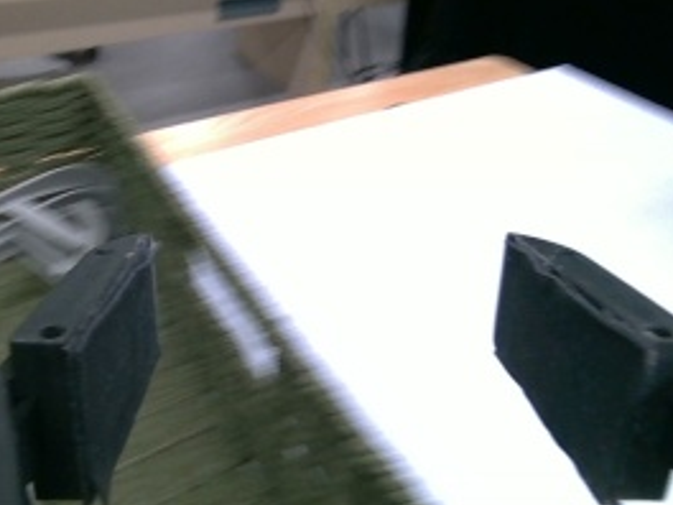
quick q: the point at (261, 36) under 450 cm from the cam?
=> Yes
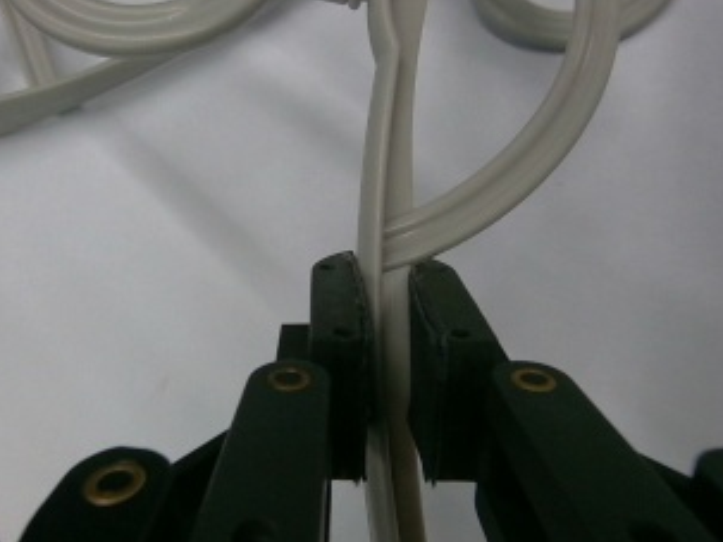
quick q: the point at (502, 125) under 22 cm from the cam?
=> Yes
